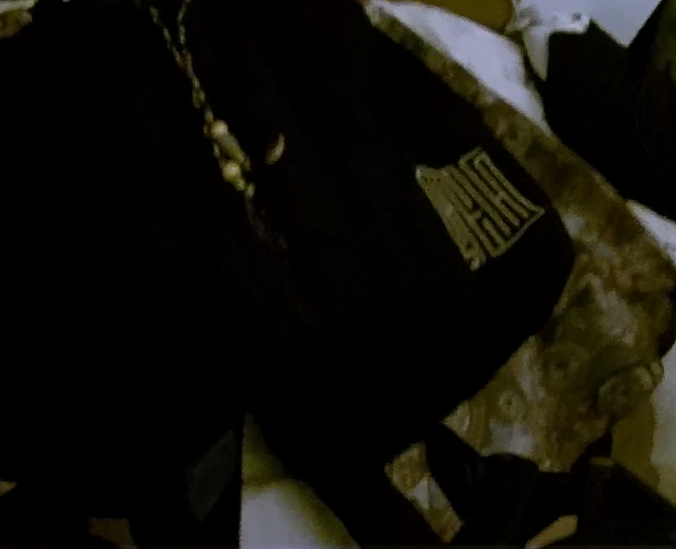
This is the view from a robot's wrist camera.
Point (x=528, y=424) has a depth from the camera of 8.8 in.
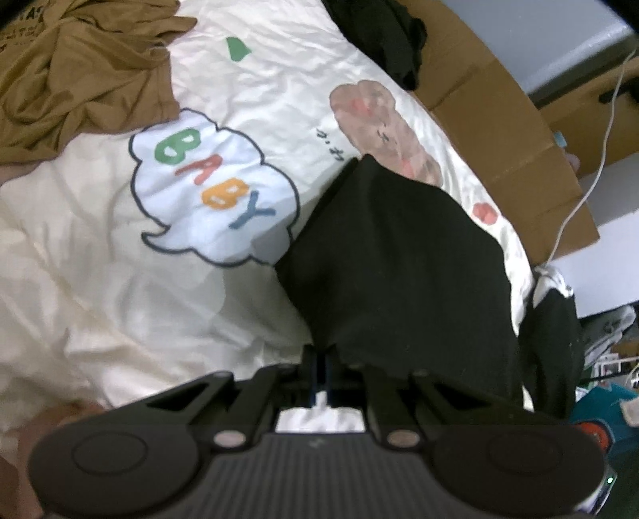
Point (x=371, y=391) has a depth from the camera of 3.3 in.
